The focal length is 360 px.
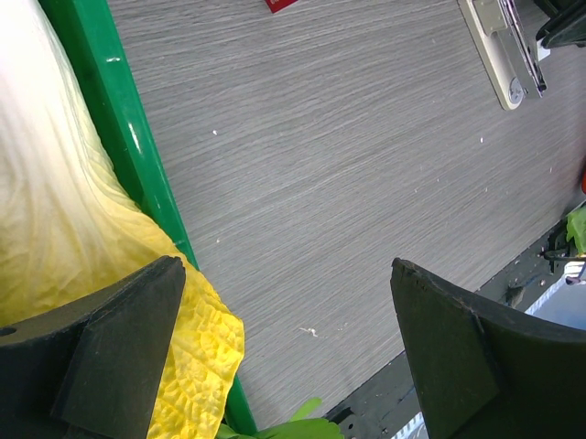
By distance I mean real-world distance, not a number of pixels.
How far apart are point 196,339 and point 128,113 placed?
9.9 cm

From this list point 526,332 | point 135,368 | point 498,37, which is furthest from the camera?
point 498,37

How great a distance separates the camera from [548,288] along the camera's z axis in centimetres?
57.8

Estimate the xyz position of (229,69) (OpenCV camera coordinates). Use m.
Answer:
(-0.041, -0.097, 0.229)

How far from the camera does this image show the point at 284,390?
0.31m

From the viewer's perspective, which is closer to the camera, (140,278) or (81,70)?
(140,278)

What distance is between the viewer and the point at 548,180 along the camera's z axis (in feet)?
1.65

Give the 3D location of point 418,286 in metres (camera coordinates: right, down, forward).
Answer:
(0.041, 0.021, 0.117)

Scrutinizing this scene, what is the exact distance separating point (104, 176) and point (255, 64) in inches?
5.17

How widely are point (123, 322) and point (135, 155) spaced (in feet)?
0.27

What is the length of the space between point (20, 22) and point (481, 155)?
0.41 metres

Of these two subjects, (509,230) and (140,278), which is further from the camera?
(509,230)

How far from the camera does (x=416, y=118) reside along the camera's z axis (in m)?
0.33

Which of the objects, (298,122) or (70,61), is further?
(298,122)

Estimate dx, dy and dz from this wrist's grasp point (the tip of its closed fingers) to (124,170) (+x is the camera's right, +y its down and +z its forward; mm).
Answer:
(-72, -41, 10)

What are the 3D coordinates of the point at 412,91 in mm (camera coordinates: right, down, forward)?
(106, -117, 320)

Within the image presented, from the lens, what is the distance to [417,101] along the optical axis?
325 mm

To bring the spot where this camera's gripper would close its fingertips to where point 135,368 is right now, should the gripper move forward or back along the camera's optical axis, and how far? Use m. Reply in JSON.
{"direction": "back", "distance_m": 0.046}

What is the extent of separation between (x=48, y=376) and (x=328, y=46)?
26.3 centimetres

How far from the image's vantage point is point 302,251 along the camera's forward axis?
0.29 meters

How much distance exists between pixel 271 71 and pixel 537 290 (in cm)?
54.1

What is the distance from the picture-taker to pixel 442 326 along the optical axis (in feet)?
0.33

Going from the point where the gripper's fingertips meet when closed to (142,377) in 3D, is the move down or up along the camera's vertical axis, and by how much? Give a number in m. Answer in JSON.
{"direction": "down", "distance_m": 0.029}

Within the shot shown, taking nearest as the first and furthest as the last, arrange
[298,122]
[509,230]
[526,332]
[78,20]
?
[526,332] < [78,20] < [298,122] < [509,230]

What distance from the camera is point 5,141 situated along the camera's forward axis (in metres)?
0.12

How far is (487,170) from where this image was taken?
41.0cm

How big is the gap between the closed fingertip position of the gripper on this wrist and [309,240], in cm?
14.5
